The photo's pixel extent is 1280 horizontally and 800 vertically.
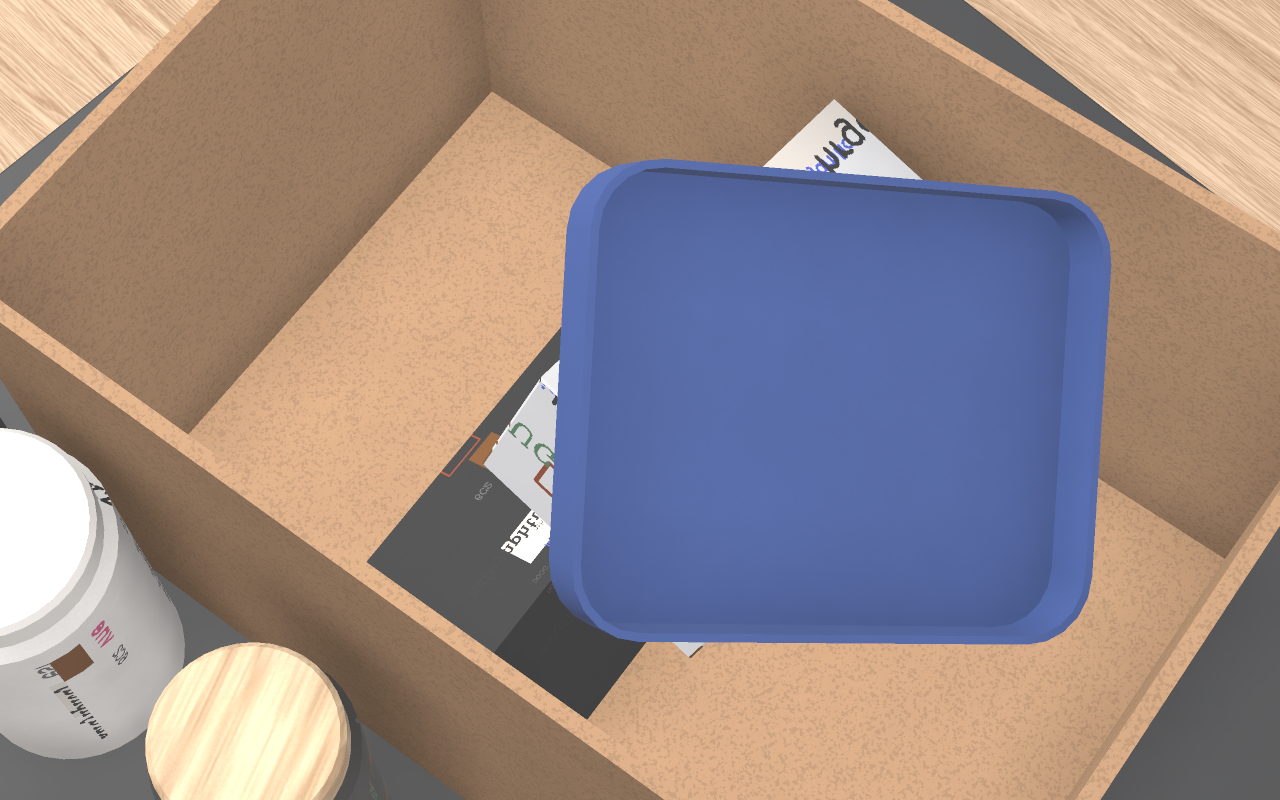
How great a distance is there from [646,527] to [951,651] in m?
0.239

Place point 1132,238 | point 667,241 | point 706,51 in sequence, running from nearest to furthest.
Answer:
1. point 667,241
2. point 1132,238
3. point 706,51

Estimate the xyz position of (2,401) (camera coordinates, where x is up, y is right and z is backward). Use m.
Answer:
(-0.001, -0.263, -0.914)

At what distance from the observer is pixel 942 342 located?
27.47 inches

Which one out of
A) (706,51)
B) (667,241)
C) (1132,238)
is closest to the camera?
(667,241)

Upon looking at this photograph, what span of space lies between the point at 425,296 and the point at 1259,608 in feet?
1.187

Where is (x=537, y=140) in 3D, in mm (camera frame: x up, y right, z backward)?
(112, -44, -961)

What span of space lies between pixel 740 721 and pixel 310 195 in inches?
10.48

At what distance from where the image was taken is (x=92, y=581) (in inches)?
29.33

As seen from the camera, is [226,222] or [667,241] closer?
[667,241]

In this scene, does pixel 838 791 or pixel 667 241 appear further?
pixel 838 791

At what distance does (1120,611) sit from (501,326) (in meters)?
0.277

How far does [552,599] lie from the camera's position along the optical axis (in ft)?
2.574

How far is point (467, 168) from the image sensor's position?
95.5 centimetres

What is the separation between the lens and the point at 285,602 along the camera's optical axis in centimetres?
75.5

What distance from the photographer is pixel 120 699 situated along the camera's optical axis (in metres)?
0.812

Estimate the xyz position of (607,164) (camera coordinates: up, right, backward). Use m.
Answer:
(0.101, -0.014, -0.955)

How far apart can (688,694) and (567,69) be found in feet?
0.849

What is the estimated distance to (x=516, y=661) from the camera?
0.781 m

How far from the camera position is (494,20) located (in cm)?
91.4

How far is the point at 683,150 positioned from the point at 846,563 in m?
0.262

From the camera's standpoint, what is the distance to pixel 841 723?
0.855m
